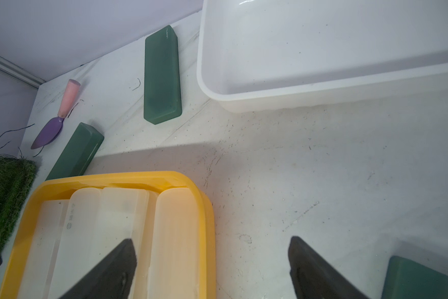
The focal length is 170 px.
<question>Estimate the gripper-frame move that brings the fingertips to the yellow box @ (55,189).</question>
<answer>Left: 11.0 in, down: 4.4 in and forward: 7.2 in.</answer>
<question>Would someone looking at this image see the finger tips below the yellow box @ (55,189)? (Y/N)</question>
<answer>Y.</answer>
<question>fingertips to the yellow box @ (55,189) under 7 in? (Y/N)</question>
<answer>N.</answer>
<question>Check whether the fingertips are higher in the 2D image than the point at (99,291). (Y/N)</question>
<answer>Y.</answer>
